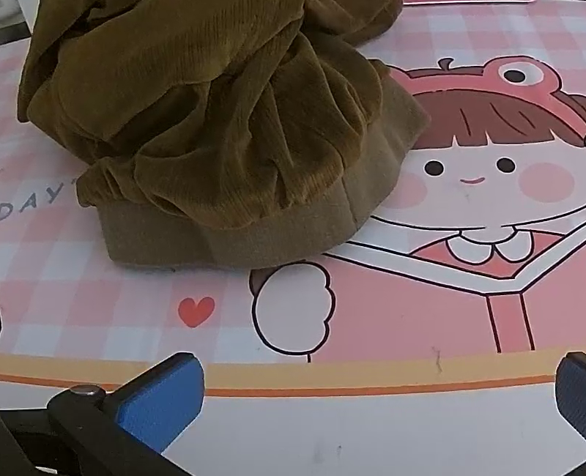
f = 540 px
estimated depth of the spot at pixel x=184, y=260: 0.232 m
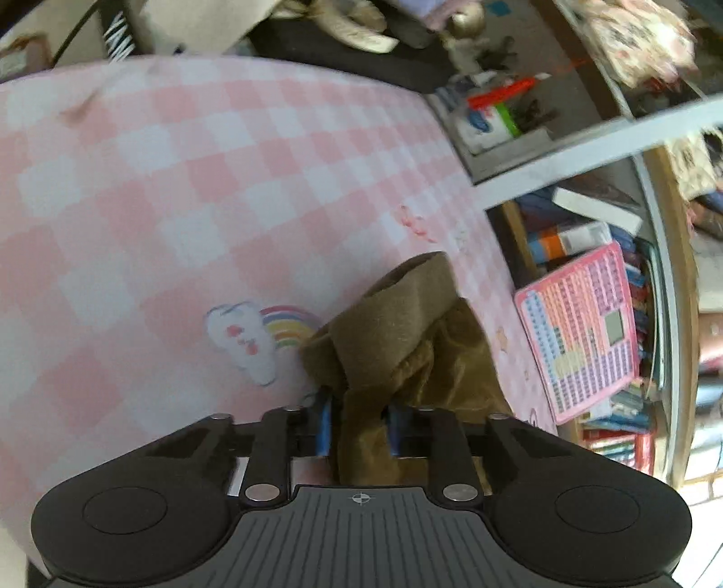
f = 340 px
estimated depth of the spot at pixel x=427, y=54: 0.343 m
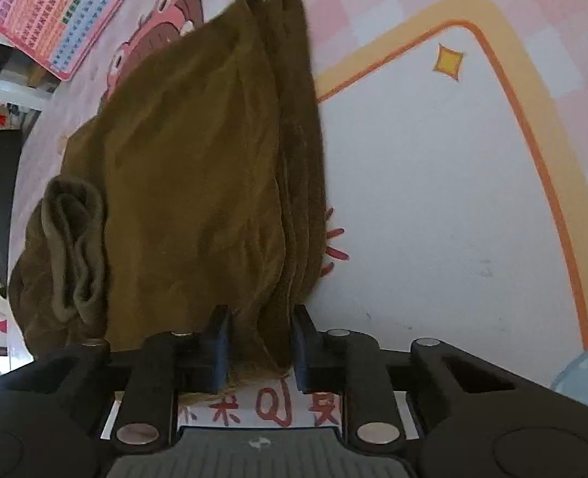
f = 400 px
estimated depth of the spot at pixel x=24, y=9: 0.391 m
